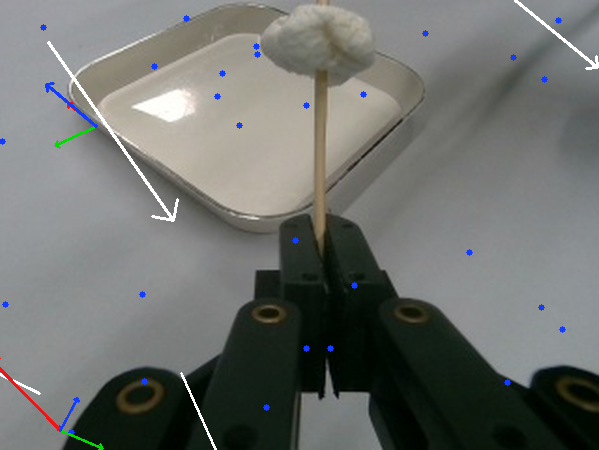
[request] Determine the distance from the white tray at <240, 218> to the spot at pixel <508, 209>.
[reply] 13.0 cm
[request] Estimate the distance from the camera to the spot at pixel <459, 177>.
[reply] 21.2 cm
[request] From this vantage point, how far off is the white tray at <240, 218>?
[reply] 15.9 cm
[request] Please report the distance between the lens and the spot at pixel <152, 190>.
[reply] 18.5 cm
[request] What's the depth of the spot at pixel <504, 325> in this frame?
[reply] 16.1 cm
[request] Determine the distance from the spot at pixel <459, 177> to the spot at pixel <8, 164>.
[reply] 22.2 cm
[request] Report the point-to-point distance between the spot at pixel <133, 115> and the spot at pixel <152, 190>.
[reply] 5.6 cm
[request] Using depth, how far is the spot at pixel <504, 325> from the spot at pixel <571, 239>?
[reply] 6.4 cm
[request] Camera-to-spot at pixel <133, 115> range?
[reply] 21.3 cm
